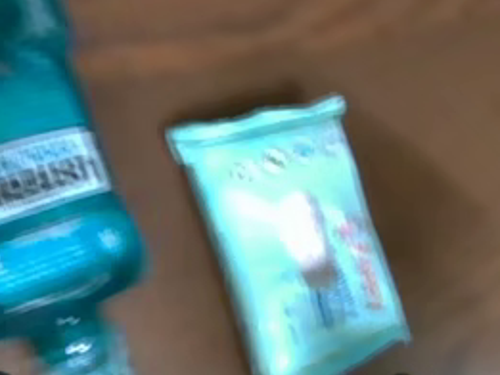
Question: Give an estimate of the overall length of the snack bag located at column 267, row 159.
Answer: 0.119 meters

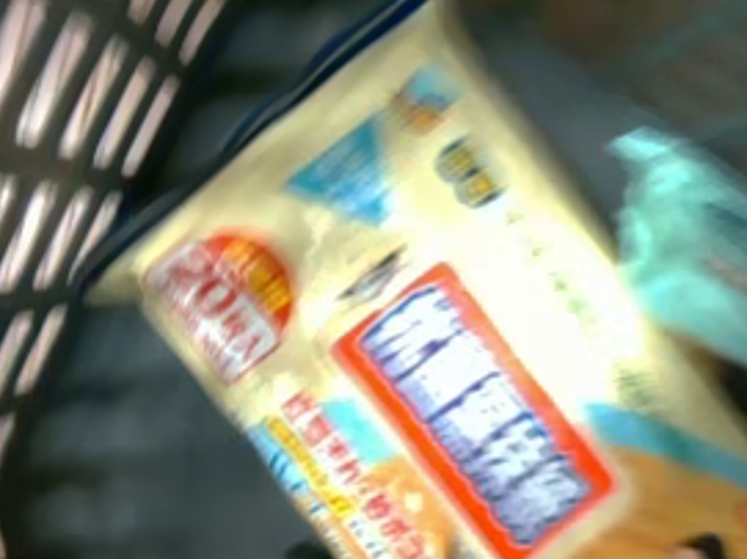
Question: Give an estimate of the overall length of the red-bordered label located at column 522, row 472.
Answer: 0.080 meters

